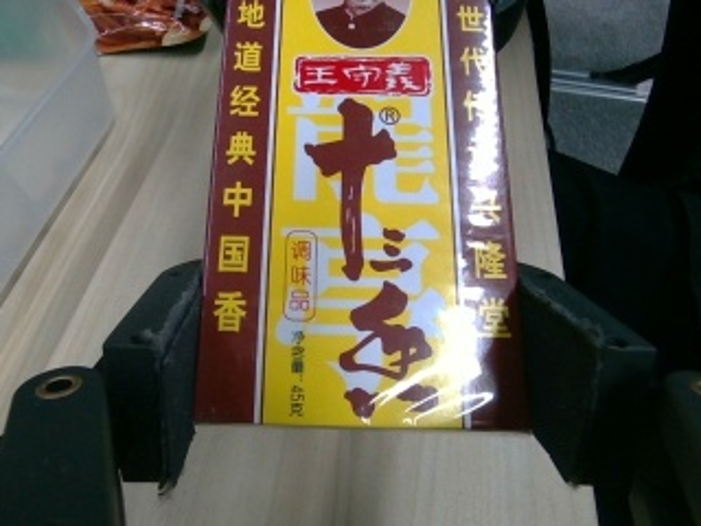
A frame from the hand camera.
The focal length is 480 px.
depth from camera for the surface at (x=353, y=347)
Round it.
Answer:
9 centimeters
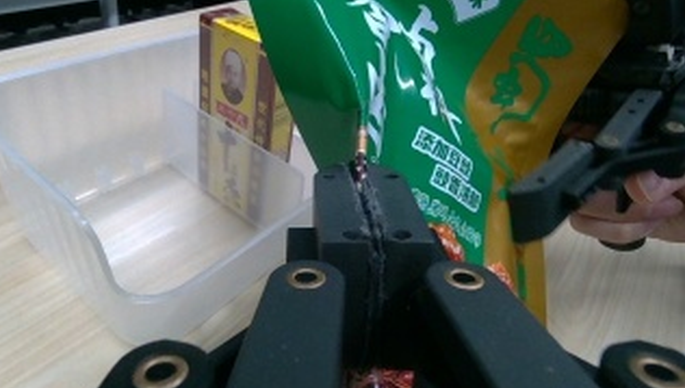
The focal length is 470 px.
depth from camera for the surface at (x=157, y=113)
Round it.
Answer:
32 centimeters
